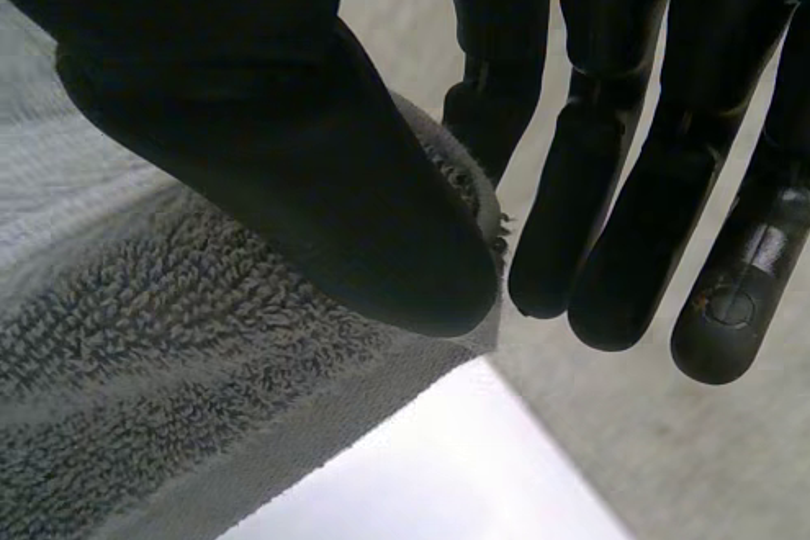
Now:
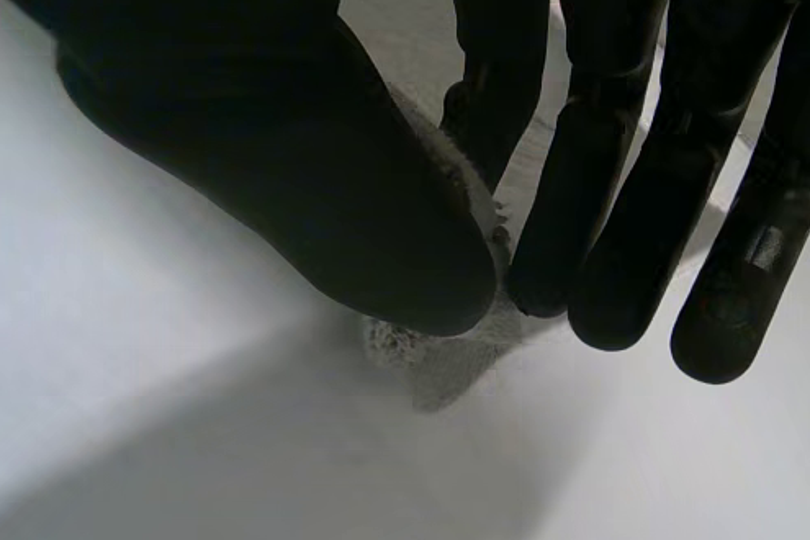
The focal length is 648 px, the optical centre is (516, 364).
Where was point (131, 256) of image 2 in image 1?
out of view
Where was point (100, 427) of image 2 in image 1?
out of view
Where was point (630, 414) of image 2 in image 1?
out of view
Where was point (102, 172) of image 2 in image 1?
out of view
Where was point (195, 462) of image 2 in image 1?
out of view
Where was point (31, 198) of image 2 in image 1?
out of view
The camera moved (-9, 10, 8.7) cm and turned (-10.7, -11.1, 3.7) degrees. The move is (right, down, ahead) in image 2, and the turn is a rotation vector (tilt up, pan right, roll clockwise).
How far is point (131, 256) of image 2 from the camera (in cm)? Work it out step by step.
Same point in image 1: out of view, so can't triangulate
Estimated depth ≈ 18.0 cm
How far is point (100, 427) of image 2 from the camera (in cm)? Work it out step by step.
Same point in image 1: out of view, so can't triangulate
Estimated depth ≈ 15.1 cm
